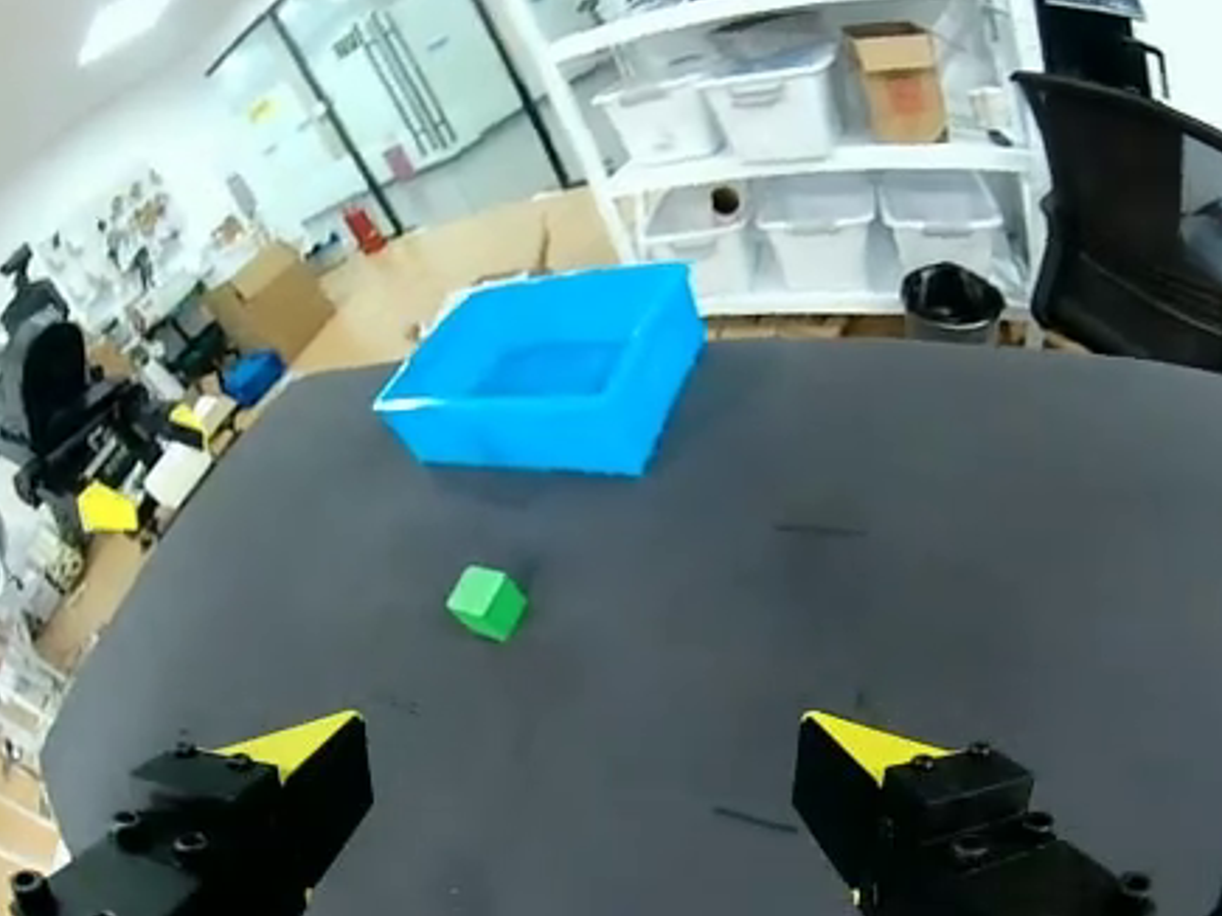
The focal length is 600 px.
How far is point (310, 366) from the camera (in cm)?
265.3
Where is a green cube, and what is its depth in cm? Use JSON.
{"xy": [487, 602], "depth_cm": 32.7}
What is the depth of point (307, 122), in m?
3.20
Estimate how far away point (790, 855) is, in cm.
21.3
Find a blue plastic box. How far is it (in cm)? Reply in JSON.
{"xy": [549, 372], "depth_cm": 50.9}
